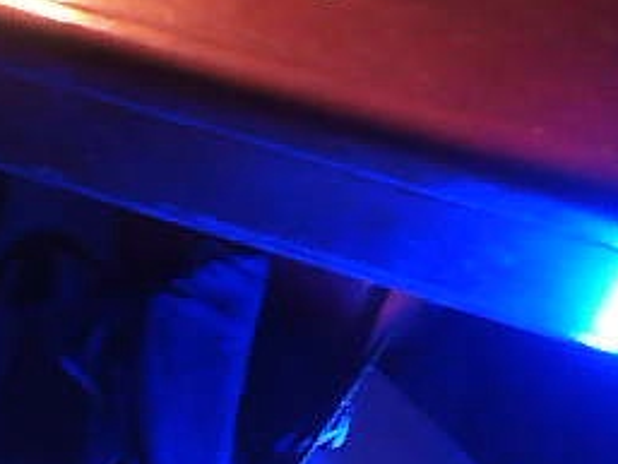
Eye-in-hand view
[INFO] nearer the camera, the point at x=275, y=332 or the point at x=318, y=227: point at x=318, y=227
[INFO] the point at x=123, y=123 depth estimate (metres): 0.30
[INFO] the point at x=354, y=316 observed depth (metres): 0.91
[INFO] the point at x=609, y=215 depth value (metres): 0.29
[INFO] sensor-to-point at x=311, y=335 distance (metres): 0.89
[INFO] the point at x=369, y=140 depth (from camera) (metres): 0.29
